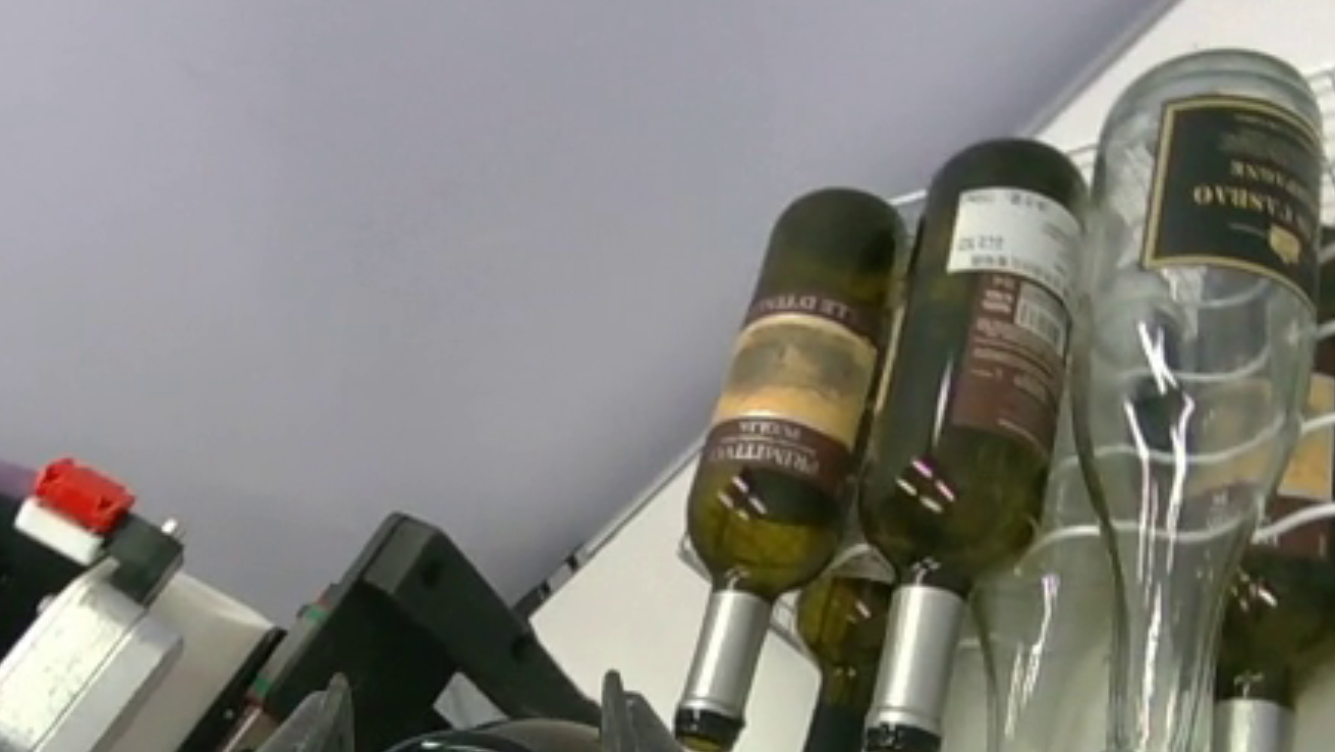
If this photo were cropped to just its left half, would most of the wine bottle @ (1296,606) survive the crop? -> No.
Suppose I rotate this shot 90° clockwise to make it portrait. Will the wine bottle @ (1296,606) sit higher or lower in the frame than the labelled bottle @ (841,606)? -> Lower.
